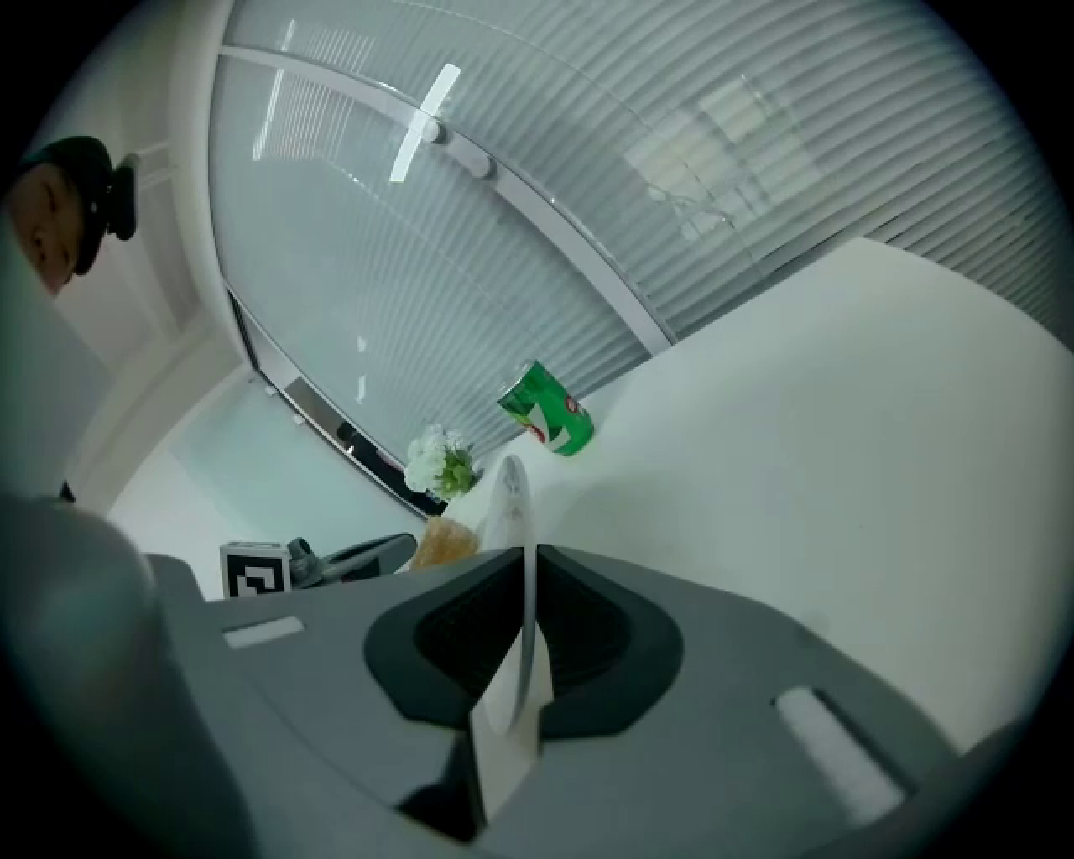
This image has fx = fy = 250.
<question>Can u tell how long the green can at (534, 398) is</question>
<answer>Around 11.0 cm, longest side.</answer>
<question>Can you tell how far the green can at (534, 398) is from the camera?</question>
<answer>About 25.5 cm.</answer>
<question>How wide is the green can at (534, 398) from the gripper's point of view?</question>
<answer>Just about 5.7 cm.</answer>
